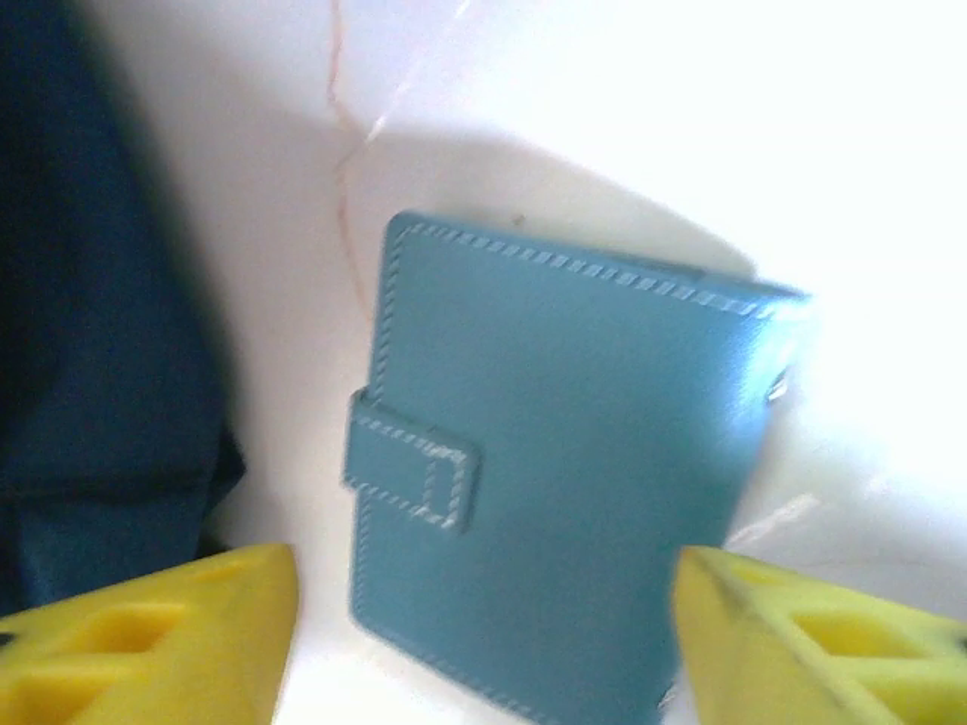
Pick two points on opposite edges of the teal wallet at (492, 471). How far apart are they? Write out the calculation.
Actual size ≈ 7.6 cm
Edge pixels: (346, 442), (732, 519)
Size in the image = sqrt((732 - 346)^2 + (519 - 442)^2) = 394 px
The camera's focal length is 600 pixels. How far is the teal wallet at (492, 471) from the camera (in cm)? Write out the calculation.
Distance from the camera = focal length * actual size / size in the image = 600 * 7.6 / 394 = 11.6 cm
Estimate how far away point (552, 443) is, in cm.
10.9
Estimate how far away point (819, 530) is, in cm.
11.4
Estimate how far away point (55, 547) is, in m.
0.125
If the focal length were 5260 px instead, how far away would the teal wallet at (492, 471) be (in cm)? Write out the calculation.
Distance from the camera = focal length * actual size / size in the image = 5260 * 7.6 / 394 = 101.5 cm
